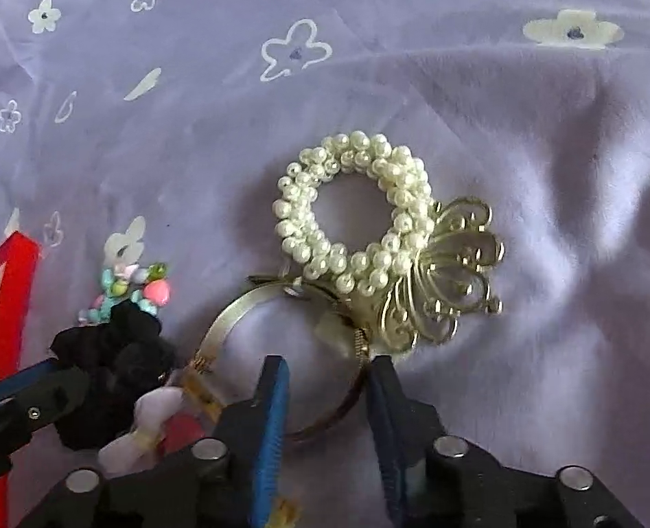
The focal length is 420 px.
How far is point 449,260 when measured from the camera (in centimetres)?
12.2

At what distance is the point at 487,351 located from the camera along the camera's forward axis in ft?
0.354

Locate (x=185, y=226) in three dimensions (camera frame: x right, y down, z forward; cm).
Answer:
(-6.6, -1.8, 19.2)

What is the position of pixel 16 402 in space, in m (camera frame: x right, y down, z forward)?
(-0.122, 0.055, 0.128)

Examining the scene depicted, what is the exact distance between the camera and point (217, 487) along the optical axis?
72 millimetres

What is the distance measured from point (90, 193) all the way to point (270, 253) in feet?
0.621

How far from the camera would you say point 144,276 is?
18.7 cm

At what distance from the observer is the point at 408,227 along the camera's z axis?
0.414ft

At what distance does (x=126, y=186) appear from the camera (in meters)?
0.239

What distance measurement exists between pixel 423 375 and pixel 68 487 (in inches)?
3.68

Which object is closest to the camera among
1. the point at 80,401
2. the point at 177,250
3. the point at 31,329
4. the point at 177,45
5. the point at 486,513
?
the point at 486,513

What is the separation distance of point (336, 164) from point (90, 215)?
19.4 cm

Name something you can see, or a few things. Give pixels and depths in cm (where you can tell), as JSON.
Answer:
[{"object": "pearl bracelet", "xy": [350, 215]}, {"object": "gold filigree hair clip", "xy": [443, 283], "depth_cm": 12.1}, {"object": "black scrunchie", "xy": [117, 373], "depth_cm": 14.2}, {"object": "silver bangle", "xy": [247, 318]}]

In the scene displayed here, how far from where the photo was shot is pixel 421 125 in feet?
0.473

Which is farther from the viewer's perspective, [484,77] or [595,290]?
[484,77]

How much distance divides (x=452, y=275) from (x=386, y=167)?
0.043 metres

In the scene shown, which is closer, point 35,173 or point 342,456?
point 342,456

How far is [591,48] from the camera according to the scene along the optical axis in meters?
0.118
